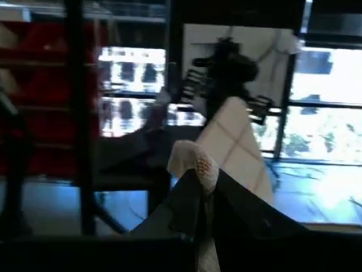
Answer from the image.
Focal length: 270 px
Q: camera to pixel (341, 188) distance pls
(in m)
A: 2.987 metres
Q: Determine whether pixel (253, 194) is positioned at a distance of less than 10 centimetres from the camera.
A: Yes
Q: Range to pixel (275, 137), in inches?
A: 133.4 inches
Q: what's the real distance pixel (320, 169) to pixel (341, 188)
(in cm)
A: 46.5 centimetres
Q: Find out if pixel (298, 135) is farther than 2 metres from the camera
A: Yes
